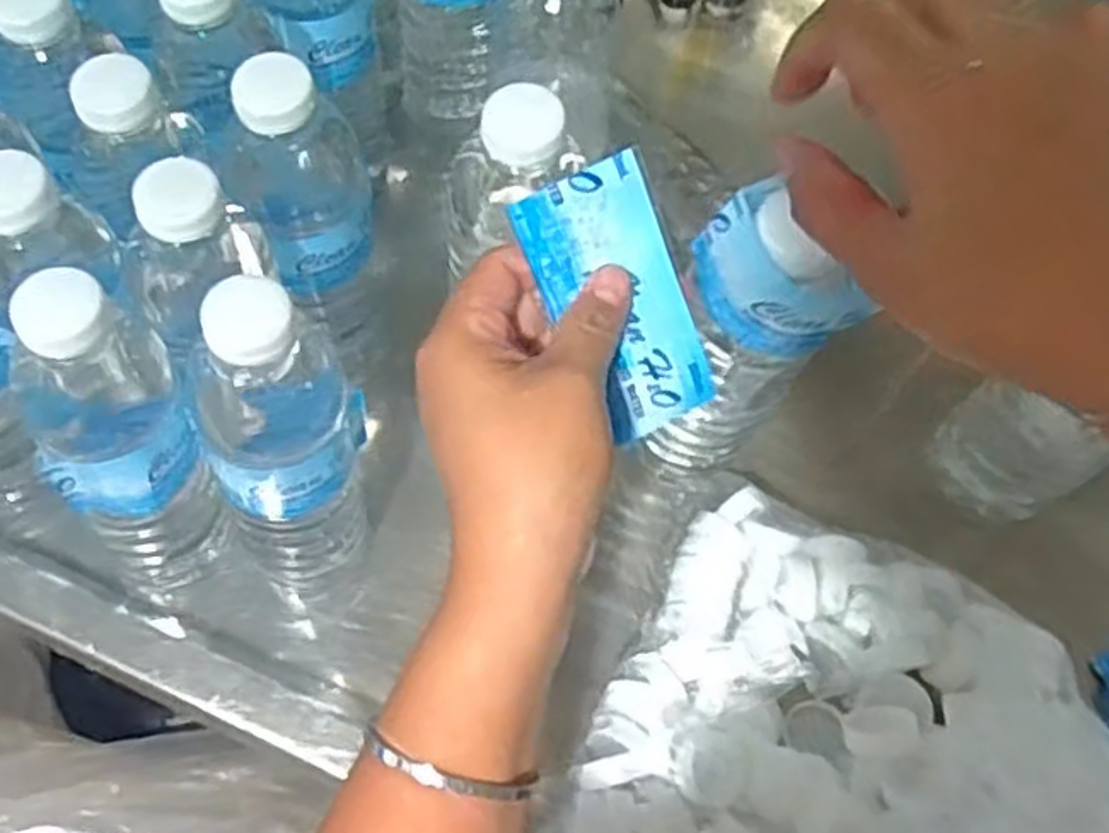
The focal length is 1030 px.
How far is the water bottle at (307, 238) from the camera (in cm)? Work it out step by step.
Opposite edges: (229, 84), (383, 353)
Physical size ~ 14.2 cm
Size in the image = sqrt((383 - 229)**2 + (353 - 84)**2) = 310 px
Depth = focal length * physical size / size in the image = 1030 * 14.2 / 310 = 47.2 cm
